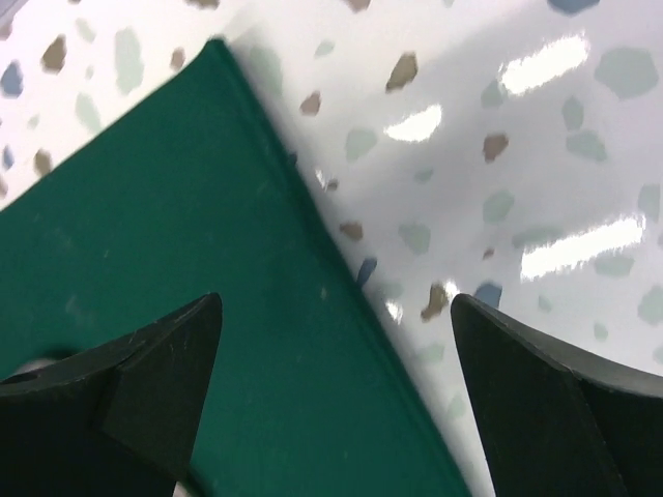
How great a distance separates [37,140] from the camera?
0.206 meters

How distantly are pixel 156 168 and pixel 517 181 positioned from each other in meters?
0.160

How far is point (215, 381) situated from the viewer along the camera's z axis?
23.0 centimetres

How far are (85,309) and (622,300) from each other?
0.273 meters

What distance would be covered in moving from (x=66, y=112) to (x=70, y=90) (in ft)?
0.036

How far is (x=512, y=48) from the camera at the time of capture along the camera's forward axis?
14.2 centimetres

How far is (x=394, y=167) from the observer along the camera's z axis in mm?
166

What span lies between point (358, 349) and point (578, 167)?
0.122 metres

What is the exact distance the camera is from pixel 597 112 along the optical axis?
0.142 m

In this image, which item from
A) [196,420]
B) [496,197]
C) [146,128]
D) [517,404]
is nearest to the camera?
[517,404]

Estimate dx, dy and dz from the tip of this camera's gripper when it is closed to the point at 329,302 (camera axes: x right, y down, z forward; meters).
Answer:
(-0.003, 0.005, 0.045)

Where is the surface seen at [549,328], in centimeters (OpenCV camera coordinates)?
(8.9, 3.1, 17.2)

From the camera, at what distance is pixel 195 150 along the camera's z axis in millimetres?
185

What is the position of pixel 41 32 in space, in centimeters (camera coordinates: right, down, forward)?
(-13.7, -10.2, 18.5)

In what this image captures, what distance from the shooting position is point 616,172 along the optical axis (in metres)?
0.146

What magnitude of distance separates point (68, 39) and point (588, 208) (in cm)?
23.4

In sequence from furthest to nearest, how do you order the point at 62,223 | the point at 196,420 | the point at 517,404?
1. the point at 62,223
2. the point at 196,420
3. the point at 517,404

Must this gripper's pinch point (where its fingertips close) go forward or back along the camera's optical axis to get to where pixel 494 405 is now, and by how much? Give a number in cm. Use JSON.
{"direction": "back", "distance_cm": 3.9}

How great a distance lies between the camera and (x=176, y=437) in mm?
109

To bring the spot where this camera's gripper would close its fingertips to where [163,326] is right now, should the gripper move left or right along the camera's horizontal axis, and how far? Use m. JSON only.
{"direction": "left", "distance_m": 0.046}

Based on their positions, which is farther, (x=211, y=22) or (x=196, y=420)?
(x=211, y=22)

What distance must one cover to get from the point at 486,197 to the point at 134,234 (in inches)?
6.78

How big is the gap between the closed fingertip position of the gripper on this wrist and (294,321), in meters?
0.059

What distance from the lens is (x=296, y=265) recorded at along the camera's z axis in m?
0.192

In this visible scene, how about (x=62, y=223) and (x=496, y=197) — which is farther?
(x=62, y=223)

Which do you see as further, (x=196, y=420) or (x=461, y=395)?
(x=461, y=395)

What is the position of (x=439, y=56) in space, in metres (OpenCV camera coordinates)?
(0.037, -0.073, 0.148)
